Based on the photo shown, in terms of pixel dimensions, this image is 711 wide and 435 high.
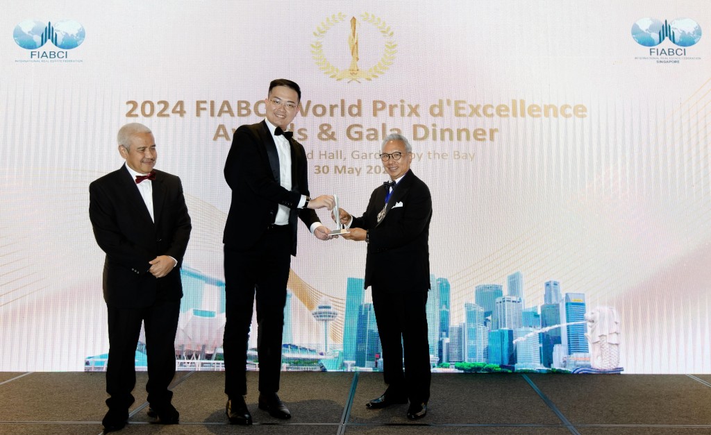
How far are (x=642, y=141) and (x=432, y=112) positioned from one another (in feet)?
5.21

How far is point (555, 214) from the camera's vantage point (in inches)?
163

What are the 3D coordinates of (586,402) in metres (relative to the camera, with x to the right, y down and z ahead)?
(1.37, 1.10, 3.27)

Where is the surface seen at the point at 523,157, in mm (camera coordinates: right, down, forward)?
(1277, -453, 4168)

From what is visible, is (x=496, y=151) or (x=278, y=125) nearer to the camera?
(x=278, y=125)

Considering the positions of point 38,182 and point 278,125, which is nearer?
point 278,125

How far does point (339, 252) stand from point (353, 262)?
0.12 metres

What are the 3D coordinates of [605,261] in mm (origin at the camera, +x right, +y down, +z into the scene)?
(1868, 327, 4113)

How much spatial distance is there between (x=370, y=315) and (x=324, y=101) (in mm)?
1665

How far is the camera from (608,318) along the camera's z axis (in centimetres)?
409

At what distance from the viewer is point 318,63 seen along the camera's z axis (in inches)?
166

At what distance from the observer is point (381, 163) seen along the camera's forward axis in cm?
421

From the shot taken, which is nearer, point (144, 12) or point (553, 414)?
point (553, 414)

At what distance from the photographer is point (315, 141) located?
13.8ft

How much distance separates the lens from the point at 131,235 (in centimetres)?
285

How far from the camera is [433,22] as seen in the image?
4.22 metres

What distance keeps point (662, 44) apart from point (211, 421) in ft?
13.4

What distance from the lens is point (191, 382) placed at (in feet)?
12.3

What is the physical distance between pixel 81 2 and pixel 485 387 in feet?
13.6

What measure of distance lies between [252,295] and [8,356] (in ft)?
8.16

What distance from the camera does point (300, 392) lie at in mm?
3527
